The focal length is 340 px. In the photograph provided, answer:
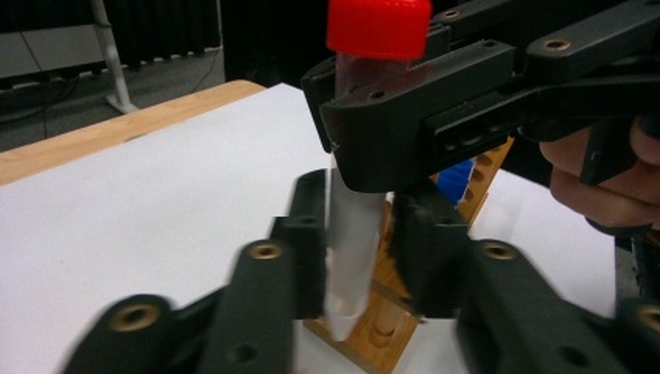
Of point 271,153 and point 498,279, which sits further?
point 271,153

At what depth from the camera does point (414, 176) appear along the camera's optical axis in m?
0.083

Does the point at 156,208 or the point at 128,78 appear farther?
the point at 128,78

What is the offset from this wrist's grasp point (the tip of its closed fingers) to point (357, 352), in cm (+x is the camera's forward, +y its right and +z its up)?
(10.2, 0.8, -9.8)

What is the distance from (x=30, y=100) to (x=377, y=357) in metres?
2.126

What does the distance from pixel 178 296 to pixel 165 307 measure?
20.9 centimetres

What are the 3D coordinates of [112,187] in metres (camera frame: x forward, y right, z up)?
(0.327, -0.212, 0.000)

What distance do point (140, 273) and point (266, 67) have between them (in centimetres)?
120.0

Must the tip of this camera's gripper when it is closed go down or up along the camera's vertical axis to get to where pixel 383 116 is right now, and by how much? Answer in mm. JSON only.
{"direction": "up", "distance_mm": 22}

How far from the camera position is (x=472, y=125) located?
75 mm

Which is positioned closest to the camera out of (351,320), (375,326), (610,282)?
(351,320)

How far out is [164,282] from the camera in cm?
25.2

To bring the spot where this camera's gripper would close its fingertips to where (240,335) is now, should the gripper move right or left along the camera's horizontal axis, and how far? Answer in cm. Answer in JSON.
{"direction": "left", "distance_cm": 2.3}

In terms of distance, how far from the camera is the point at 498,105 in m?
0.072

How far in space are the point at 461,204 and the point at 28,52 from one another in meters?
1.767

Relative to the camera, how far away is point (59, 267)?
0.251 m

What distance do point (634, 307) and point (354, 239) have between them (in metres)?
0.058

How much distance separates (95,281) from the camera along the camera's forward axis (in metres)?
0.246

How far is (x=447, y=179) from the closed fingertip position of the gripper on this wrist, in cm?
8.6

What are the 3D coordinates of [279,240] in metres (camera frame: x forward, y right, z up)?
(0.074, -0.011, -0.012)

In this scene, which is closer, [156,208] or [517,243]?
[156,208]

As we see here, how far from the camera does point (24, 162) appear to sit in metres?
0.369

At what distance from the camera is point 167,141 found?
1.312 ft

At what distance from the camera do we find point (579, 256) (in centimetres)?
33.1

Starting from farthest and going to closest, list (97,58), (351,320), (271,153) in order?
(97,58)
(271,153)
(351,320)

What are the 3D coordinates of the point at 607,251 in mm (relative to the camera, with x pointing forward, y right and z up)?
(342, 283, -65)
